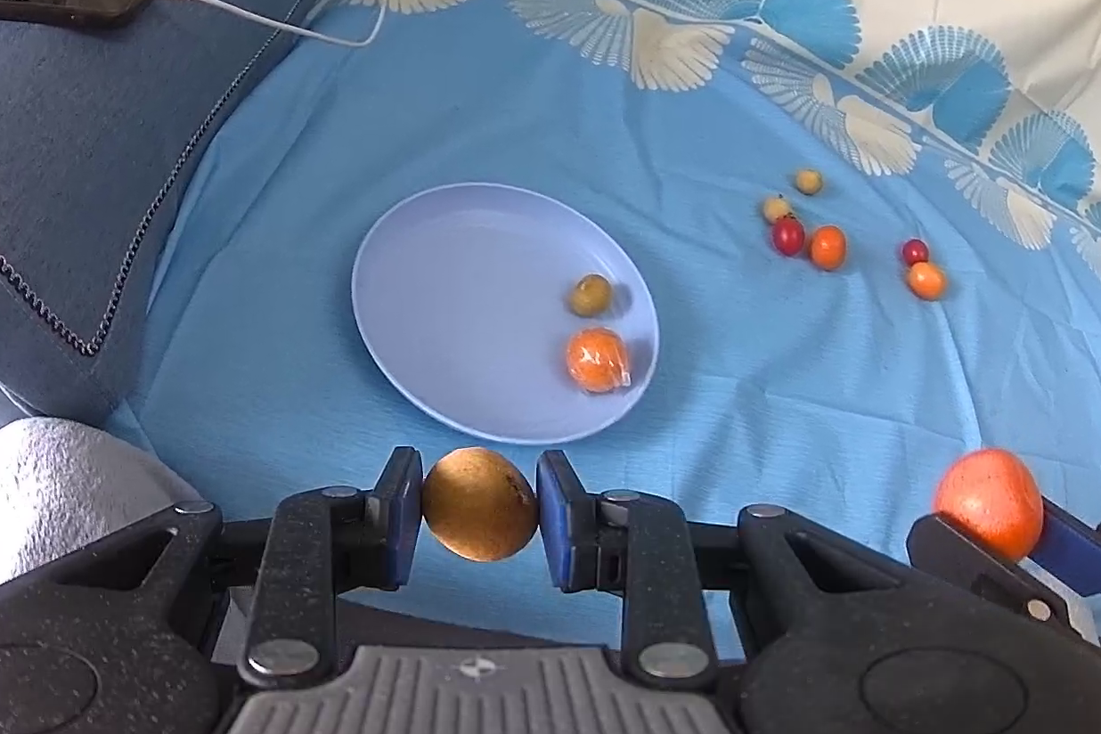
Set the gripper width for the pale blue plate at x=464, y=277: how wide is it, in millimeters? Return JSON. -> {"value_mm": 196}
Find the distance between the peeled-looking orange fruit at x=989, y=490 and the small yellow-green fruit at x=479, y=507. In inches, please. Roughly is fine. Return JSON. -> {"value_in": 5}
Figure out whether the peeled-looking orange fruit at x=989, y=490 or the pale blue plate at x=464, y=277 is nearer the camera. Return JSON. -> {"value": "peeled-looking orange fruit"}
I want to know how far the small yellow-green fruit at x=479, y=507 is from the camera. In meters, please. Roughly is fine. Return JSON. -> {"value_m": 0.13}
